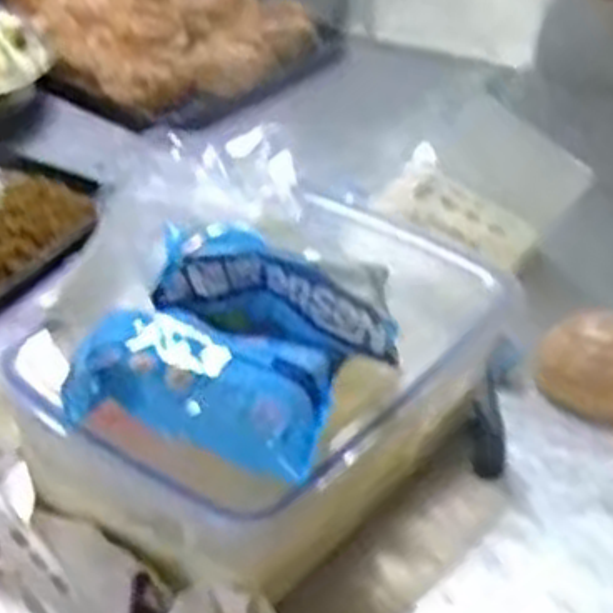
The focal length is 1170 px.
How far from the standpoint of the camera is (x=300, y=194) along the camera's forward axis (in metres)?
1.11

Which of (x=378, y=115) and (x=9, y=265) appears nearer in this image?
(x=9, y=265)

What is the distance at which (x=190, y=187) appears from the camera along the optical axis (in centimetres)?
107.1

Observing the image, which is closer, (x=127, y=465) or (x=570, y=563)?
(x=127, y=465)

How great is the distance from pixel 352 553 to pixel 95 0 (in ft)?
3.88

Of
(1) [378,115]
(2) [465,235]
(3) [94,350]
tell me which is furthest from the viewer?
(1) [378,115]

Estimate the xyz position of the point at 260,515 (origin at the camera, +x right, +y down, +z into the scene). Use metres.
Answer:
(-0.033, 0.153, 0.852)

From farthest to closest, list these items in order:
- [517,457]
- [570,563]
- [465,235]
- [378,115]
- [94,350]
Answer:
1. [378,115]
2. [465,235]
3. [517,457]
4. [570,563]
5. [94,350]

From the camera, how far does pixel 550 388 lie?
1.14m

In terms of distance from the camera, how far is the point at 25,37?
65.42 inches

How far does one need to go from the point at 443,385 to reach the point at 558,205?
40.6 centimetres

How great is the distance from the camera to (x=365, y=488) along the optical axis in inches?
36.80

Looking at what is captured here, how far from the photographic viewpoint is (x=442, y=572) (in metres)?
1.00

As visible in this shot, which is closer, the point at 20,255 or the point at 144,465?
the point at 144,465

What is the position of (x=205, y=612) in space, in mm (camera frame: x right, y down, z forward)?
(-74, 227, 859)

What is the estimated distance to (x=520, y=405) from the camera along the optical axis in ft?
3.67

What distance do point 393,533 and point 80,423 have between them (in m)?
0.31

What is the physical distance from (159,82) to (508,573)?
90.0cm

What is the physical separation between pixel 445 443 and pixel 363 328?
19.4 cm

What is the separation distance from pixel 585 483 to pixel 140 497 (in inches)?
16.45

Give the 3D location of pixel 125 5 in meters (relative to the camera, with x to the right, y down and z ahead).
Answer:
(-0.297, -0.493, 1.932)

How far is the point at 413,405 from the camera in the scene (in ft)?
3.09

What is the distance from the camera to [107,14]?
1885 mm
